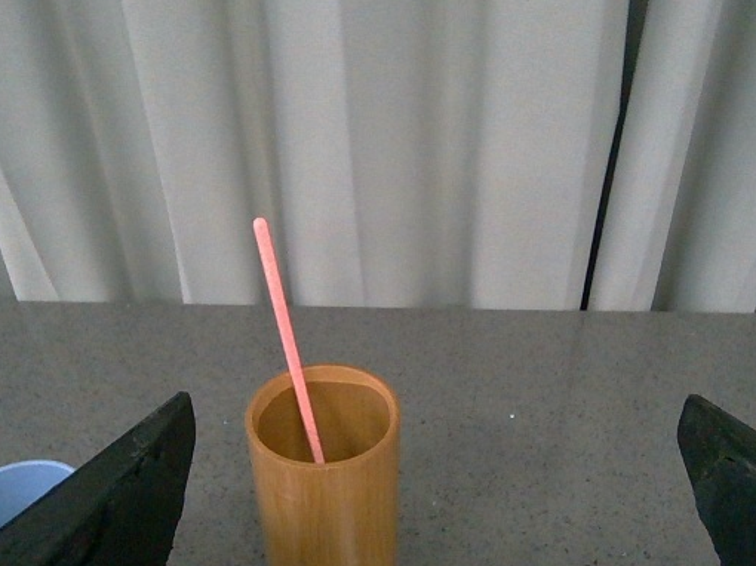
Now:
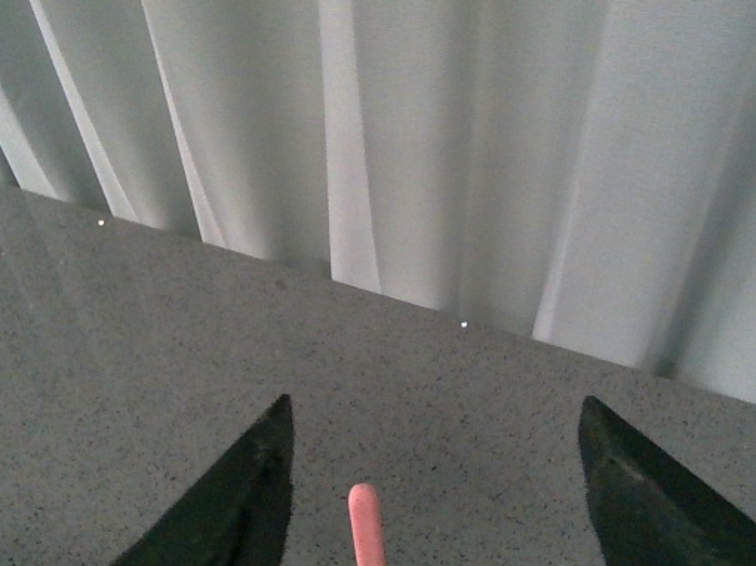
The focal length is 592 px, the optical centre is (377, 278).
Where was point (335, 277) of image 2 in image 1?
[18, 297]
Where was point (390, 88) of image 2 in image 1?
[13, 129]
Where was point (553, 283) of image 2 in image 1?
[177, 254]
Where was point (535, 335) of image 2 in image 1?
[183, 301]
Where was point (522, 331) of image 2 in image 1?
[177, 302]
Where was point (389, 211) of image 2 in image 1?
[42, 226]
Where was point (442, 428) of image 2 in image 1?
[103, 368]
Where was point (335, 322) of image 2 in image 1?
[17, 325]
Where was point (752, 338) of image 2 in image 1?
[307, 259]
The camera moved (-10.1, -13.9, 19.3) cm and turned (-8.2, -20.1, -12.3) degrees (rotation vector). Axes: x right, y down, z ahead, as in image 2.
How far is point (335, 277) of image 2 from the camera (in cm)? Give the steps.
In image 1: (18, 297)
Lens distortion: small
Without the rotation = (18, 297) rotated by (8.2, 20.1, 12.3) degrees = (269, 167)
Disparity in y = 167 - 277 = -110 px
Pixels from centre = 167 - 278 = -111 px
Depth = (focal length * move down - pixels from centre * move ahead) / disparity = (592 * (-13.9) - (-111) * 19.3) / (-110) = (-8228.8 - (-2142.3)) / (-110) = -6086.5 / (-110) = 55.3 cm
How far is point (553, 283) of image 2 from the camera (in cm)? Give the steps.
In image 1: (177, 254)
Lens distortion: small
Without the rotation = (177, 254) rotated by (8.2, 20.1, 12.3) degrees = (407, 152)
Disparity in x = 407 - 553 = -146 px
Pixels from centre = 407 - 377 = 30 px
Depth = (focal length * move right - pixels from centre * move ahead) / disparity = (592 * (-10.1) - 30 * 19.3) / (-146) = (-5979.2 - 579) / (-146) = -6558.2 / (-146) = 44.9 cm
